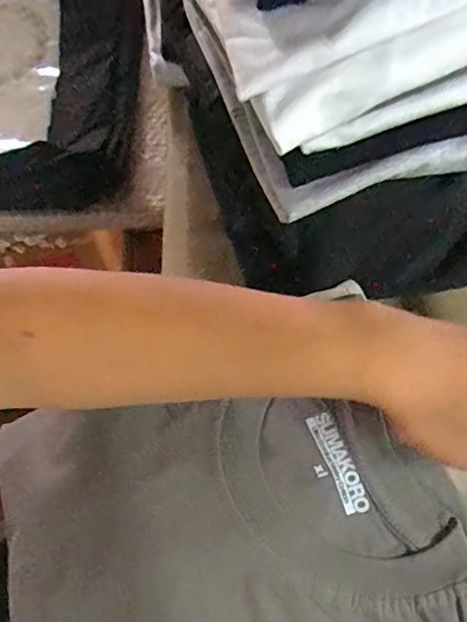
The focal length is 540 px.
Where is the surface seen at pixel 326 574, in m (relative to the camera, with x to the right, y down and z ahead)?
(0.051, 0.143, 0.279)

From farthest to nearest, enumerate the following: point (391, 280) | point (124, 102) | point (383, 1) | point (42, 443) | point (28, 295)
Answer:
point (124, 102) > point (391, 280) > point (42, 443) > point (383, 1) > point (28, 295)

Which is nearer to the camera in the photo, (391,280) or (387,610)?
(387,610)

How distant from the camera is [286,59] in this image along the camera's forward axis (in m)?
0.31

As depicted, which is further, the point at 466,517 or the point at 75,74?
the point at 75,74

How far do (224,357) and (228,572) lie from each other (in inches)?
4.51

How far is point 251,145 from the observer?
0.38m

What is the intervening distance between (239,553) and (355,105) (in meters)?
0.25

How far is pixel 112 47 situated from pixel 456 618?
2.498 ft

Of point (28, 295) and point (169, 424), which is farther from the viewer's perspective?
point (169, 424)

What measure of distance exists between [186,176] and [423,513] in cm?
36.2

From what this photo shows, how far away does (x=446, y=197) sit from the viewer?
0.37 m

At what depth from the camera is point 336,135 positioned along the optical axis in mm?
347

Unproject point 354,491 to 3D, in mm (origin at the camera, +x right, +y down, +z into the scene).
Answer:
(69, 104, 302)

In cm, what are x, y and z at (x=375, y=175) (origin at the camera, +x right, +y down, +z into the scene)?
(8.5, -7.9, 34.7)

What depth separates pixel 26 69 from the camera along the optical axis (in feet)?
2.40

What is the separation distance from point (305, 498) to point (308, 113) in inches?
8.24

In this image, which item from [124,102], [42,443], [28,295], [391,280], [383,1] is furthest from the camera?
[124,102]

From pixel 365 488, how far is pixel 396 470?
0.02m

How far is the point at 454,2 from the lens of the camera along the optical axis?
0.975ft

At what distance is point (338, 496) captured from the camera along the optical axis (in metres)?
0.30

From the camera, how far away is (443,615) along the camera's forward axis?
0.27 meters

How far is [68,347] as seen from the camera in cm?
26.3
